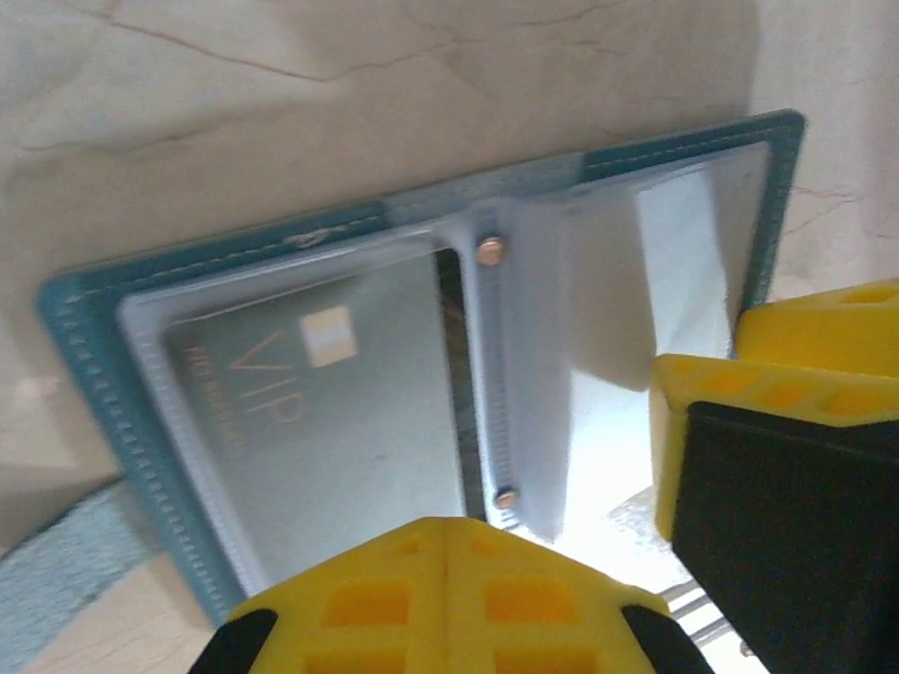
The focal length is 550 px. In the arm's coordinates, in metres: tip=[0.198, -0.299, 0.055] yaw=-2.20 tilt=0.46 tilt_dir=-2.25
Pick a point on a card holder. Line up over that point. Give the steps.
Card holder: at (454, 336)
Going straight down, the gripper lands at: (375, 436)
Error right in the image ≈ 0.019 m
Error up in the image ≈ 0.020 m
Image right, in the arm's axes = (cos(yaw), sin(yaw)) = (cos(-2.20), sin(-2.20)) = (-0.589, -0.808)
Image up, in the arm's axes = (-sin(yaw), cos(yaw)) = (0.808, -0.589)
Move = error right * image right + error up * image up = 0.019 * (-0.589, -0.808) + 0.020 * (0.808, -0.589) = (0.005, -0.027) m
New position = tip + move = (0.198, -0.299) + (0.005, -0.027) = (0.203, -0.326) m
Distance to move = sqrt(0.005^2 + (-0.027)^2) = 0.027 m
Already lined up (within 0.02 m)? 0.027 >= 0.02, so no
